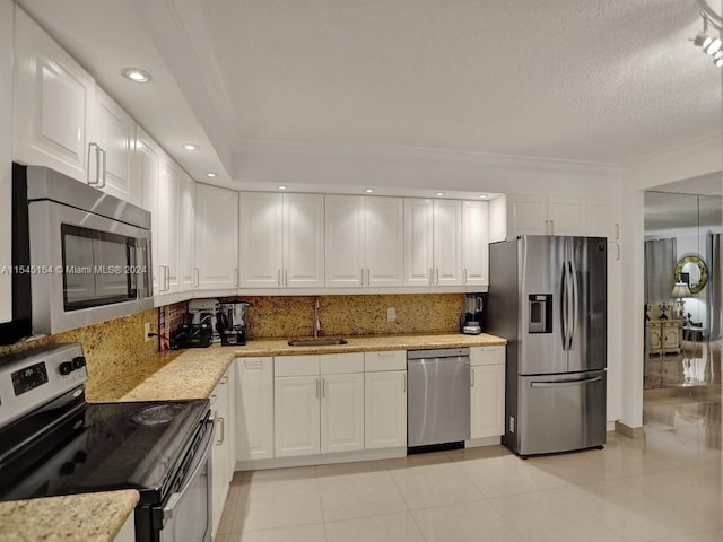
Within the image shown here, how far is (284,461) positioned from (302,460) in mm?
140

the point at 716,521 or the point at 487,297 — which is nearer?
the point at 716,521

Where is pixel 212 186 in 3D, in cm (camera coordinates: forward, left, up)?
(315, 120, 68)

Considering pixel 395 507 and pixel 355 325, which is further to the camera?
pixel 355 325

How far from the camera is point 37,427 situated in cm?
137

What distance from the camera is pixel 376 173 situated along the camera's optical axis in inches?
129

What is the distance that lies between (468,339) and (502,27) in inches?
96.8

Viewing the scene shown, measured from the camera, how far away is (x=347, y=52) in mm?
1835

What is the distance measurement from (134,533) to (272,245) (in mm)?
2401

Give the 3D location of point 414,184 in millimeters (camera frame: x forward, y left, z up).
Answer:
(3311, -446, 733)

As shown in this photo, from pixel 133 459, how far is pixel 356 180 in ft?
8.18

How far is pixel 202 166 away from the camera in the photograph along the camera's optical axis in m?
2.70

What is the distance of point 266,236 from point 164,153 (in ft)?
3.65

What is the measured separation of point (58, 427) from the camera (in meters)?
1.46

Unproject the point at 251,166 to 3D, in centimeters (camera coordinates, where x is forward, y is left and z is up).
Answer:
(306, 86, 82)

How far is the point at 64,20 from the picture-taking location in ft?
3.88

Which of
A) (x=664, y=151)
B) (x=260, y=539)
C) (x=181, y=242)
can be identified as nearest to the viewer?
(x=260, y=539)

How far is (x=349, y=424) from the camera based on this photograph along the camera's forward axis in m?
3.11

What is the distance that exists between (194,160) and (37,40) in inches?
55.9

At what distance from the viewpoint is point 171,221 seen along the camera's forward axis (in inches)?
98.2

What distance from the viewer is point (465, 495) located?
2.65 metres

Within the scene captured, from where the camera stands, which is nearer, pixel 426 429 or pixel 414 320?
pixel 426 429

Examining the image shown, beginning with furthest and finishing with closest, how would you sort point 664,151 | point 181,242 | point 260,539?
1. point 664,151
2. point 181,242
3. point 260,539
